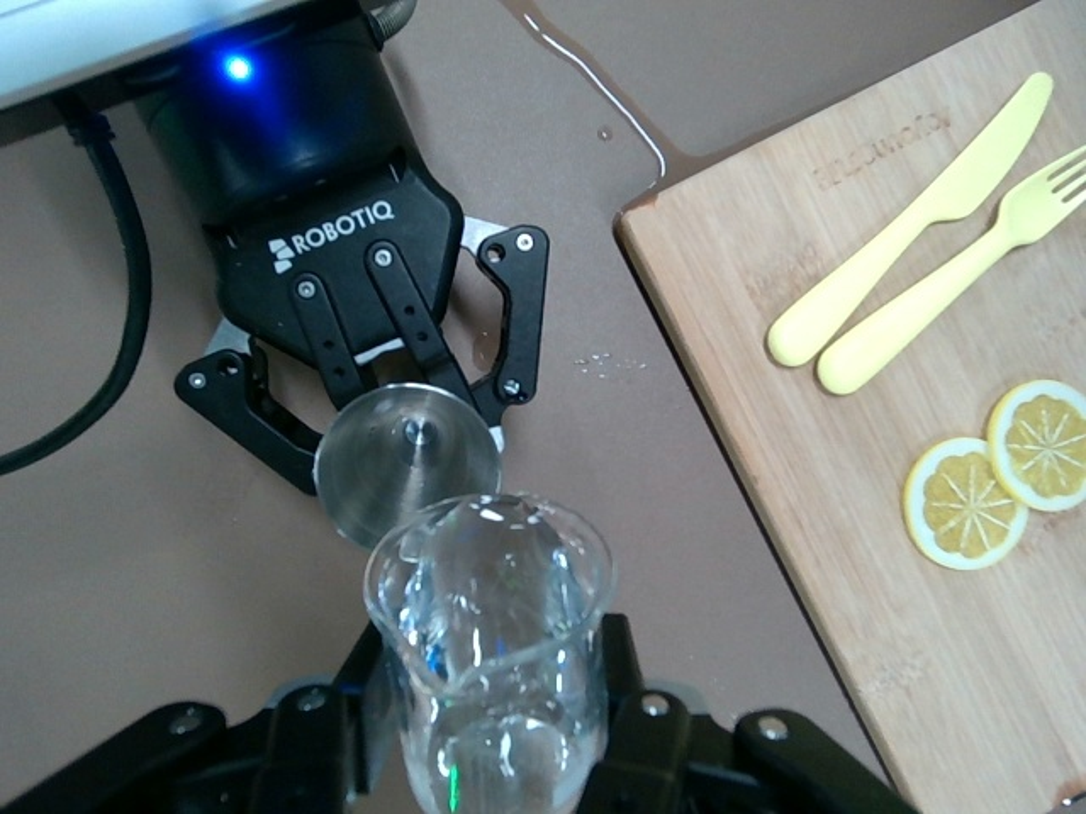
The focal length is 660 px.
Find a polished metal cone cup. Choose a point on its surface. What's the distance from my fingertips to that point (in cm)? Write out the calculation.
Where the fingertips would meet: pixel (503, 648), depth ≈ 16.4 cm
Polished metal cone cup: pixel (404, 448), depth ≈ 16.2 cm
Ahead = object depth - fingertip depth = 16.2 - 16.4 = -0.2 cm
Right of the fingertips ≈ -2.4 cm
Down from the fingertips ≈ -5.0 cm
Distance = sqrt(ahead^2 + right^2 + down^2) = sqrt((-0.2)^2 + (-2.4)^2 + (-5.0)^2) = 5.5 cm
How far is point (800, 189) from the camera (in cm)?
28.2
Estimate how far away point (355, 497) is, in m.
0.16
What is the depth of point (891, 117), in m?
0.28
